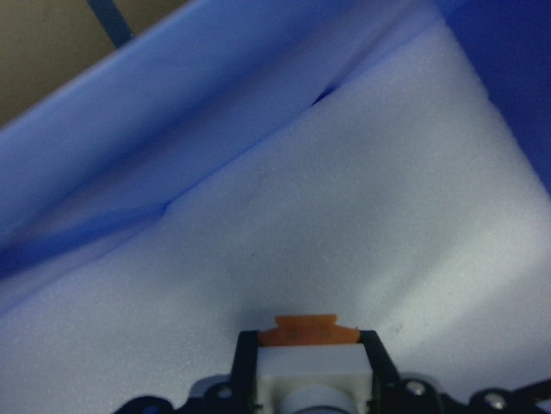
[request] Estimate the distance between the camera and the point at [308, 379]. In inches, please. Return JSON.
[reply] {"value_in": 5.1}
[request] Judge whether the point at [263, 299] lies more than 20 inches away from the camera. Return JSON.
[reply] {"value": false}
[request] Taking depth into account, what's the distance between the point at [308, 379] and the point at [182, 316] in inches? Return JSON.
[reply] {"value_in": 3.2}
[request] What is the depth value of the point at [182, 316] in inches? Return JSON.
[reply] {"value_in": 7.5}
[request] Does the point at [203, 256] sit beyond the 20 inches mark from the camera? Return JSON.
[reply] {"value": false}
